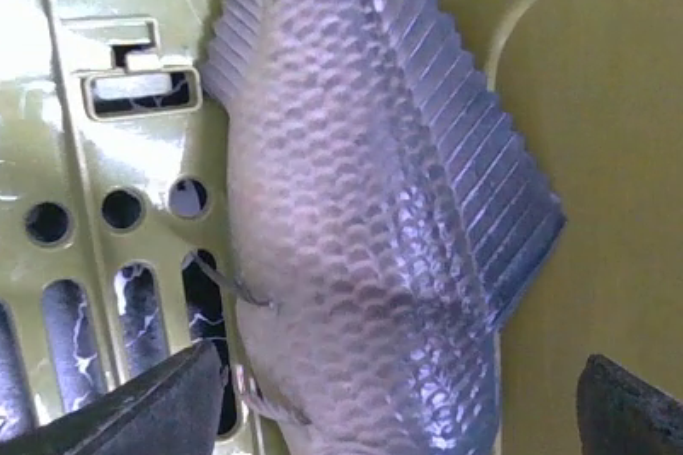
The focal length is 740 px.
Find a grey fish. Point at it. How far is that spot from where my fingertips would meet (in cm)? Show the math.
Where the fingertips would meet: at (394, 362), depth ≈ 14.9 cm
Grey fish: at (399, 218), depth ≈ 15.6 cm
Ahead = object depth - fingertip depth = 15.6 - 14.9 = 0.7 cm
Right of the fingertips ≈ 0.1 cm
Down from the fingertips ≈ -2.9 cm
Total distance = √(ahead² + right² + down²) = √(0.7² + 0.1² + (-2.9)²) = 3.0 cm
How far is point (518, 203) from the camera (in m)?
0.16
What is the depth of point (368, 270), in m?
0.16
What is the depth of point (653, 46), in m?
0.13
